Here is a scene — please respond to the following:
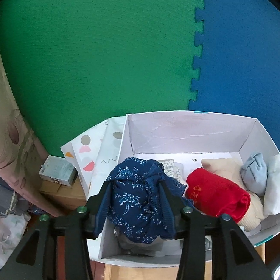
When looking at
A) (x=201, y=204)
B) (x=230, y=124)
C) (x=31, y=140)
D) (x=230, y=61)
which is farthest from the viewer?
(x=31, y=140)

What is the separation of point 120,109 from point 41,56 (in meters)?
0.337

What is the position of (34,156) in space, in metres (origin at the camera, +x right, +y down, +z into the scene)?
(-0.449, 0.063, 0.431)

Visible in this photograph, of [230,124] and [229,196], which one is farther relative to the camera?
[230,124]

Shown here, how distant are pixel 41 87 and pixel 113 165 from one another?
38.1cm

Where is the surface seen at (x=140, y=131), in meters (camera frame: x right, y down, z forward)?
(0.000, -0.016, 0.262)

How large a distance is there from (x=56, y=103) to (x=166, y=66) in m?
0.383

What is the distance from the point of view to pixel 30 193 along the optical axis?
314mm

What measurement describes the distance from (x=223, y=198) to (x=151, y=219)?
3.57 inches

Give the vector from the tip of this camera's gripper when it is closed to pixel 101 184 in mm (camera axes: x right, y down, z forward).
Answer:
(-73, 47, 123)

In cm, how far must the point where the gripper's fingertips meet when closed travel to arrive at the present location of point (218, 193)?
10.5

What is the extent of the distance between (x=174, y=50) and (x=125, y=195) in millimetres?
361

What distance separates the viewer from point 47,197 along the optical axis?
47.3 cm

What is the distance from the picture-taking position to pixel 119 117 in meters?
0.419

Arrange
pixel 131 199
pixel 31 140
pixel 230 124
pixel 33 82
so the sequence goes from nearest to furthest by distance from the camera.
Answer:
pixel 131 199 → pixel 230 124 → pixel 33 82 → pixel 31 140

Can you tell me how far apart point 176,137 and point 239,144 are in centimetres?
18.1

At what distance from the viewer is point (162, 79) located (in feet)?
1.157

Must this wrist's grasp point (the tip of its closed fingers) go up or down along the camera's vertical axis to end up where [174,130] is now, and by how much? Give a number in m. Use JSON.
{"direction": "up", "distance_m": 0.062}

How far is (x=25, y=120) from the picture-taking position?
36.5 cm

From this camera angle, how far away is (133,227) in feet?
0.296

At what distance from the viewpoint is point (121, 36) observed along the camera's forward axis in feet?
0.876

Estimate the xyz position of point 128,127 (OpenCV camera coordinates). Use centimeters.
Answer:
(-2.2, -2.3, 23.9)

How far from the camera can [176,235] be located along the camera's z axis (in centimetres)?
5.9

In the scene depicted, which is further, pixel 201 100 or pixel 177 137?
pixel 201 100

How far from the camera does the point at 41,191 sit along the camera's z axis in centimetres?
45.7

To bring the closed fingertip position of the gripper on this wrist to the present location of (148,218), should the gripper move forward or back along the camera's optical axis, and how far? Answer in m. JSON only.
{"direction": "back", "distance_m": 0.034}

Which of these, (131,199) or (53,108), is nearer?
(131,199)
